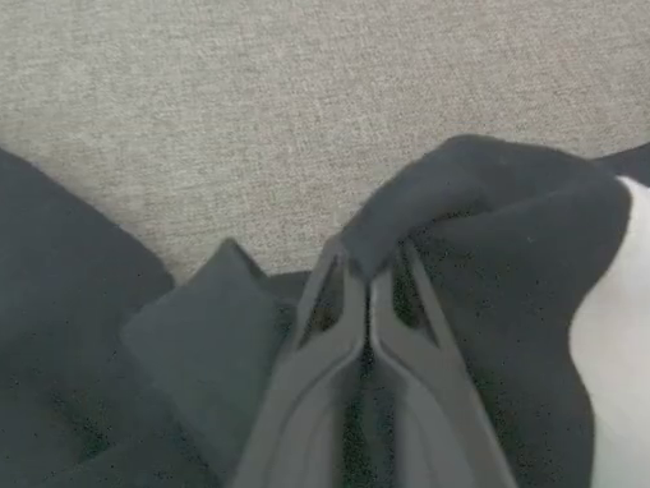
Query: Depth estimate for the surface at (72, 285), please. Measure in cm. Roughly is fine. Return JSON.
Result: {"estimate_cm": 16}
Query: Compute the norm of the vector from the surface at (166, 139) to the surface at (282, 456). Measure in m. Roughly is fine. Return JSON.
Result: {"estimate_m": 0.14}
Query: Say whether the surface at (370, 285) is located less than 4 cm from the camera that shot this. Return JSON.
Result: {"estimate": false}
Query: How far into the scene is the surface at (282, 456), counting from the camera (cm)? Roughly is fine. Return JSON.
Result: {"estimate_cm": 7}
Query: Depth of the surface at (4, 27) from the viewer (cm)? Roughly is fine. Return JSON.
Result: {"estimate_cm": 21}
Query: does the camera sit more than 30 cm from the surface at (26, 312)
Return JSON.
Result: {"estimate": false}
